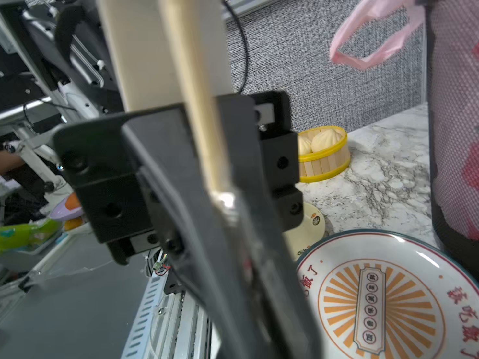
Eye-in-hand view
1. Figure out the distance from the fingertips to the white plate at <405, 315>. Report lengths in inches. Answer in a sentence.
Measured from the fingertips, the white plate at <405, 315> is 9.0in away.
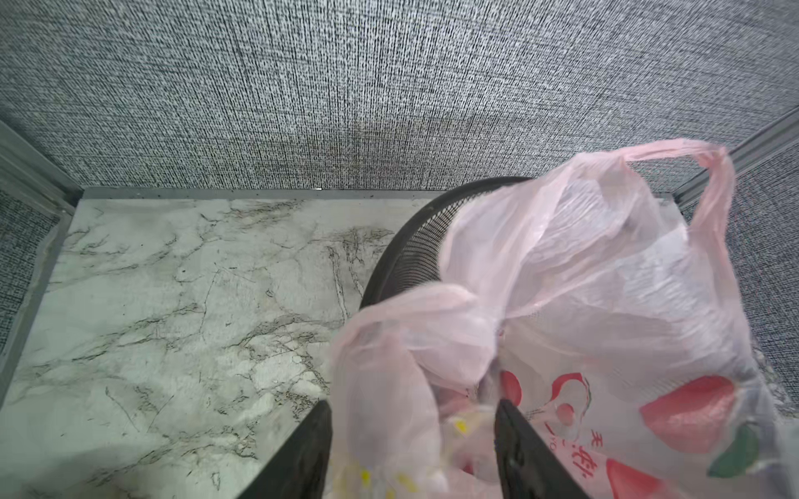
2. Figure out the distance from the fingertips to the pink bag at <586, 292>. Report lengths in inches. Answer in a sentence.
Measured from the fingertips, the pink bag at <586, 292> is 7.1in away.
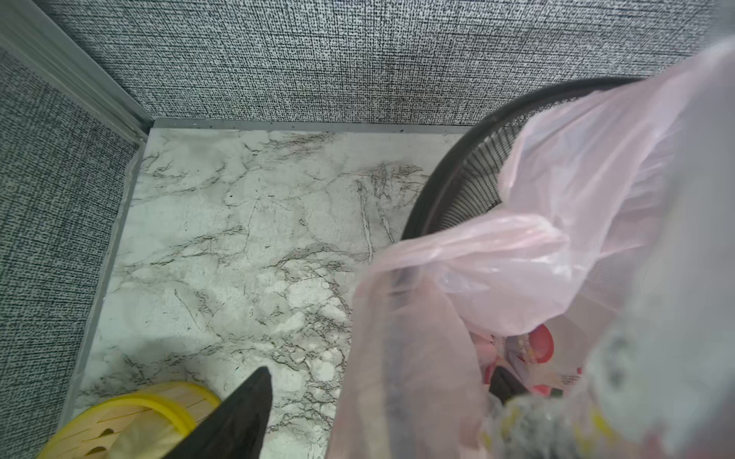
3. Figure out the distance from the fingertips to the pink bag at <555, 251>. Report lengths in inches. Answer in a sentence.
Measured from the fingertips, the pink bag at <555, 251> is 2.9in away.
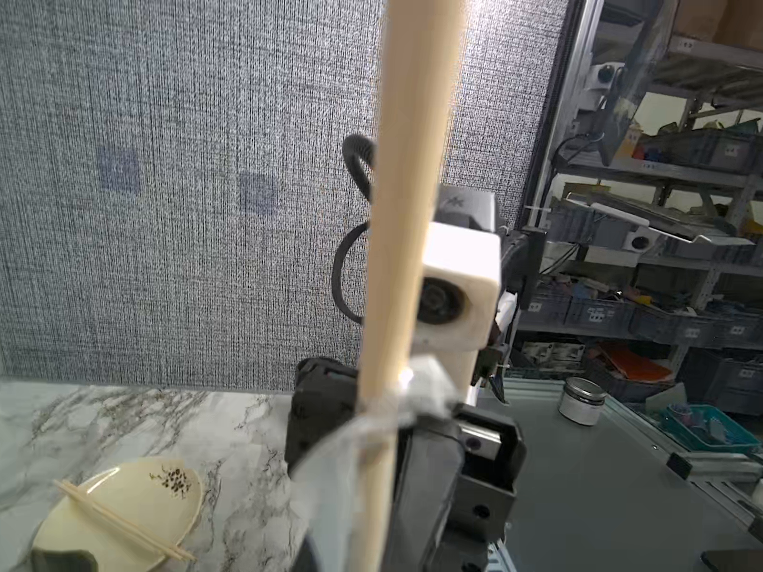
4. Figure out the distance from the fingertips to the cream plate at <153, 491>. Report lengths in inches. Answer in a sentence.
Measured from the fingertips, the cream plate at <153, 491> is 15.4in away.
